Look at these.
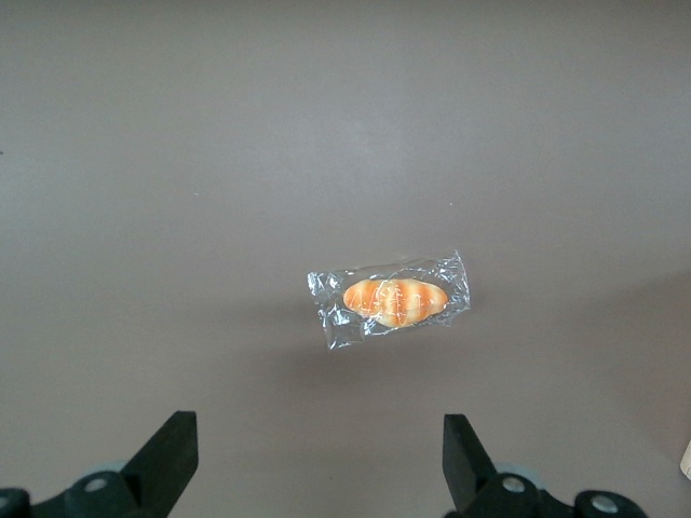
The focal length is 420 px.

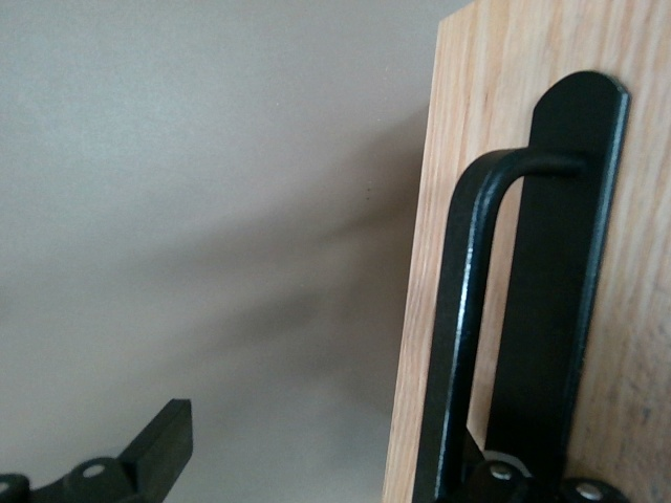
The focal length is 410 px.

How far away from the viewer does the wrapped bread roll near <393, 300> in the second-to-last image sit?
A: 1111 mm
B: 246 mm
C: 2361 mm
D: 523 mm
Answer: D
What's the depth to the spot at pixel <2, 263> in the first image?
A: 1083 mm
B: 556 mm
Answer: B
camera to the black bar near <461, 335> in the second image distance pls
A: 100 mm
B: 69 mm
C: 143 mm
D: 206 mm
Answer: A
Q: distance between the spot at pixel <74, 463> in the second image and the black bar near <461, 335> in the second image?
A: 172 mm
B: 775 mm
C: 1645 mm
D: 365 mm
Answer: D
